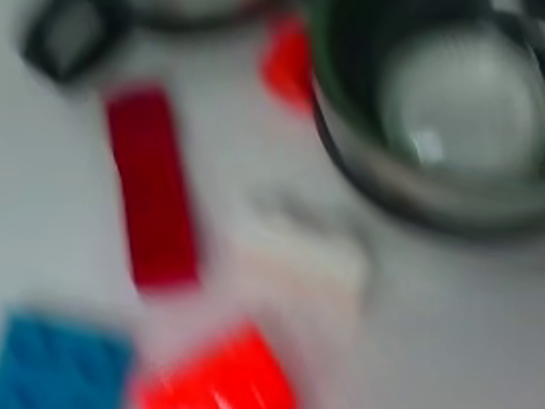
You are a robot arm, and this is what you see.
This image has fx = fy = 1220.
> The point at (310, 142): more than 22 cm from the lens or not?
yes
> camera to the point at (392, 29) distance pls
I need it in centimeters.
28.7 cm
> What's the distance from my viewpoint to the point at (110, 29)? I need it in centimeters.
29.9 cm
